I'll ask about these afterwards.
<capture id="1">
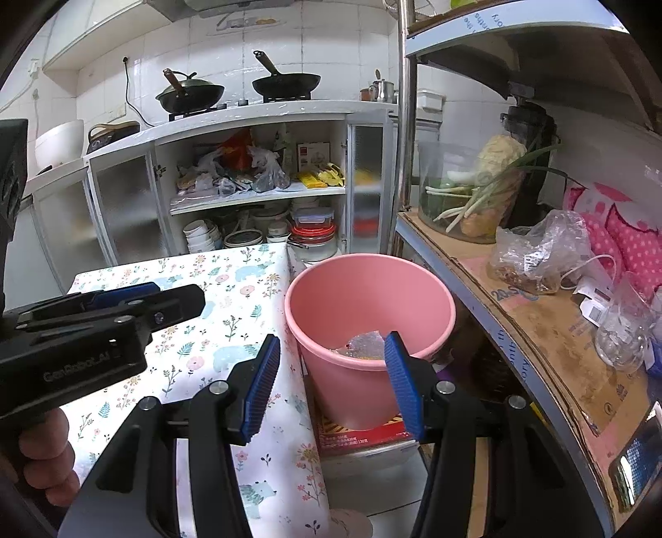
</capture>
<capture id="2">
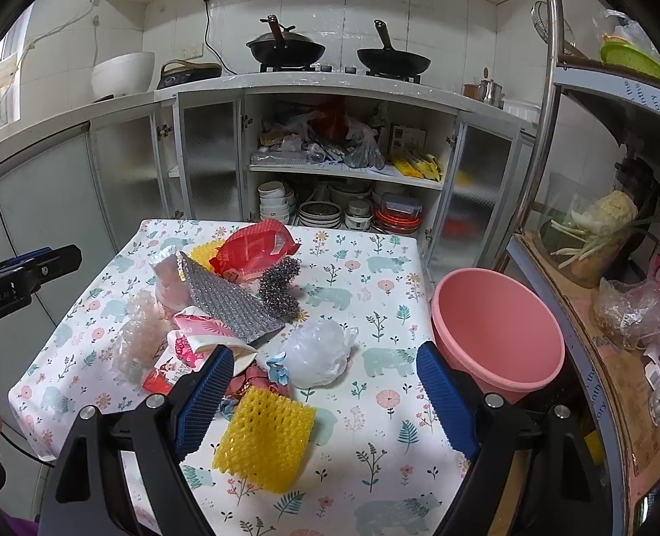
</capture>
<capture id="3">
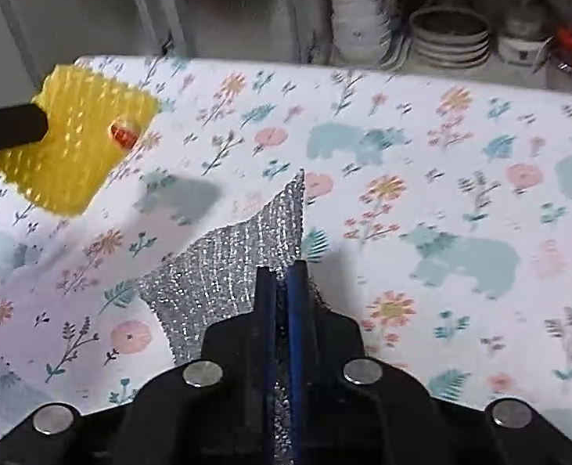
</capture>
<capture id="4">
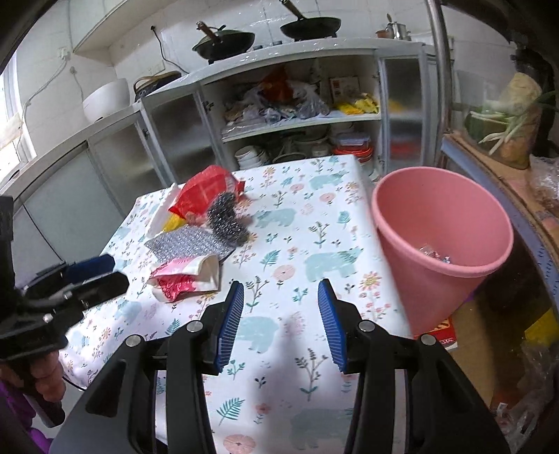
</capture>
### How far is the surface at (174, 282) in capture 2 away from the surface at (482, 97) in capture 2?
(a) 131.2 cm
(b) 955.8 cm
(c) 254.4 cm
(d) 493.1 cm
a

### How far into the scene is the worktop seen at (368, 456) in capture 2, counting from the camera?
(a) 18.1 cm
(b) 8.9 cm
a

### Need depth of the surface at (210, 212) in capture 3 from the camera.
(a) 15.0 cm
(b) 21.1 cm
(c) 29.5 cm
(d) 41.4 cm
c

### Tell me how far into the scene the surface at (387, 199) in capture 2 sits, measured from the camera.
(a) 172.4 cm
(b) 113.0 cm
b

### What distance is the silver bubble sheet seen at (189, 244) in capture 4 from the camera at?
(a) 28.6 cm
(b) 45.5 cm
a

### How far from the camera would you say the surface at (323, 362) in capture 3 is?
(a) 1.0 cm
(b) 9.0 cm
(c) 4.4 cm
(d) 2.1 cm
b

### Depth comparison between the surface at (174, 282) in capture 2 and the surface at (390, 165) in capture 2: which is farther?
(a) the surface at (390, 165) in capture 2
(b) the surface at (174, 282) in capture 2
a

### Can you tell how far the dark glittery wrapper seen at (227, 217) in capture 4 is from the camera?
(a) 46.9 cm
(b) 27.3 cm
b

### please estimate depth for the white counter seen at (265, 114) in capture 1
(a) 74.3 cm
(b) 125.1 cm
a

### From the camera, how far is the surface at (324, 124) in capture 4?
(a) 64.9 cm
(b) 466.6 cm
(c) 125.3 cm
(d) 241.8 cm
c

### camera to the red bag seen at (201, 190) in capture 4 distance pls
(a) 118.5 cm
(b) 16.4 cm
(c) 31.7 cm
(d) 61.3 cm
c

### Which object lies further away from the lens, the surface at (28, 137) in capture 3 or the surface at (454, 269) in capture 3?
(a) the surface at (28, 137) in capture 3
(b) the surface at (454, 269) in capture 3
b

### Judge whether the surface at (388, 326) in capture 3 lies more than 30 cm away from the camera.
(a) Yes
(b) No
b

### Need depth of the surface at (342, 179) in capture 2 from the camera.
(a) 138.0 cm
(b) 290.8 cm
a

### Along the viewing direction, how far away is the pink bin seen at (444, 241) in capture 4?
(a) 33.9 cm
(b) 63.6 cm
a

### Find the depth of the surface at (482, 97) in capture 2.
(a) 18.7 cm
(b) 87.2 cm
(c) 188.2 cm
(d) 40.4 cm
b

